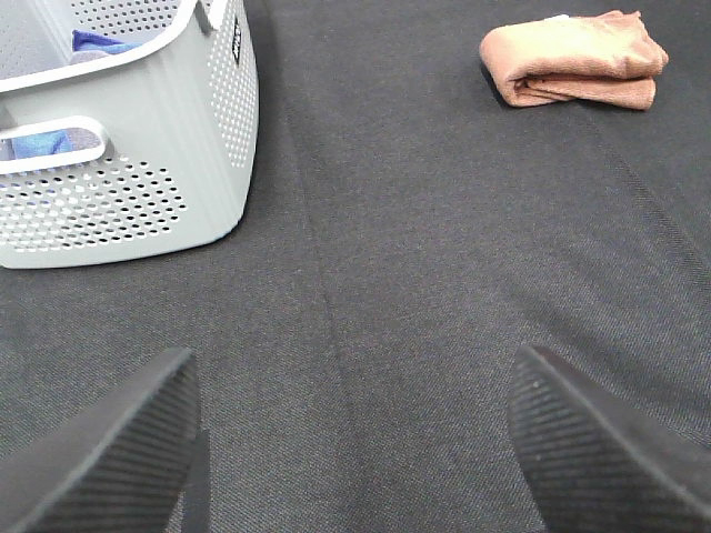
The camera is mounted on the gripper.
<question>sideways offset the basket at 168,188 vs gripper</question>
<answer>left: 137 millimetres</answer>
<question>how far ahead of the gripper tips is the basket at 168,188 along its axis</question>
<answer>~309 millimetres</answer>
